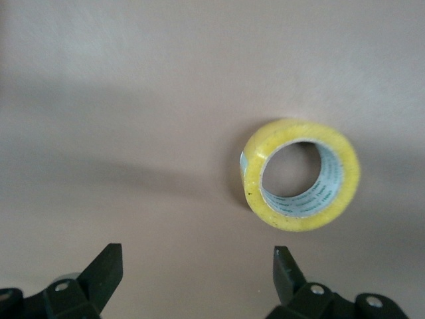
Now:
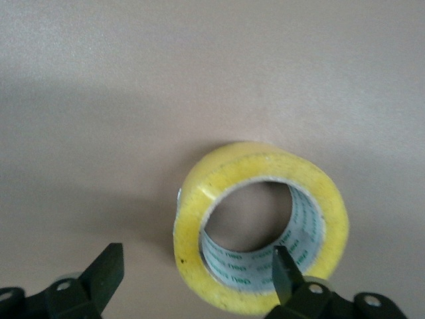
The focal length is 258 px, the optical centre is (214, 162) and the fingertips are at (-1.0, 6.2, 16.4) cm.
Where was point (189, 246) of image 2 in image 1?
[254, 184]
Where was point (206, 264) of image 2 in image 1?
[264, 197]
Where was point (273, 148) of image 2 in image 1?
[308, 121]
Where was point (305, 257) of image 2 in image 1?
[330, 194]
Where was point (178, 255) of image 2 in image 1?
[246, 190]
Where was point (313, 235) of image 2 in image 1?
[335, 179]
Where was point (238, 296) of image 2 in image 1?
[285, 218]
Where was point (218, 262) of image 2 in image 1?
[270, 199]
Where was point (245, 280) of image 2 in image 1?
[288, 210]
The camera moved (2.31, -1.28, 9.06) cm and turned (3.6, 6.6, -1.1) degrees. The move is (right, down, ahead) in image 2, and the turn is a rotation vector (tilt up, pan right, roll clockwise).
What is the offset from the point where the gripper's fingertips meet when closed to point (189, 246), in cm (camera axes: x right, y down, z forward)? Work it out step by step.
In image 1: (254, 184)
Lens distortion: small
Corrected for the turn = (254, 184) rotated by (-3.6, -6.6, 1.1) degrees = (224, 201)
Disparity in y = 201 - 246 = -45 px
Pixels from centre = 201 - 162 = 39 px
Depth = (focal length * move down - pixels from centre * move ahead) / disparity = (258 * (-1.28) - 39 * 9.06) / (-45) = (-330.24 - 353.34) / (-45) = -683.58 / (-45) = 15.2 cm
Right of the camera = (x - centre x) * depth / focal length = (189 - 214) * 15.2 / 258 = -1.5 cm
Down from the camera = (y - centre y) * depth / focal length = (246 - 162) * 15.2 / 258 = 4.9 cm
Offset = (right, down, depth) - fingertips = (-1.5, 4.9, 15.2) - (-1.0, 6.2, 16.4) = (-0.5, -1.3, -1.2) cm
Would closing now pinch that exact spot? maybe
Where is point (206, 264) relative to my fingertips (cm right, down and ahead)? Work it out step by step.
In image 1: (264, 197)
Lens distortion: small
Corrected for the turn = (264, 197) rotated by (-3.6, -6.6, 1.1) degrees = (233, 214)
Disparity in y = 214 - 264 = -50 px
Pixels from centre = 214 - 162 = 52 px
Depth = (focal length * move down - pixels from centre * move ahead) / disparity = (258 * (-1.28) - 52 * 9.06) / (-50) = (-330.24 - 471.12) / (-50) = -801.36 / (-50) = 16.0 cm
Right of the camera = (x - centre x) * depth / focal length = (206 - 214) * 16.0 / 258 = -0.5 cm
Down from the camera = (y - centre y) * depth / focal length = (264 - 162) * 16.0 / 258 = 6.3 cm
Offset = (right, down, depth) - fingertips = (-0.5, 6.3, 16.0) - (-1.0, 6.2, 16.4) = (0.5, 0.1, -0.4) cm
Would closing now pinch that exact spot? yes
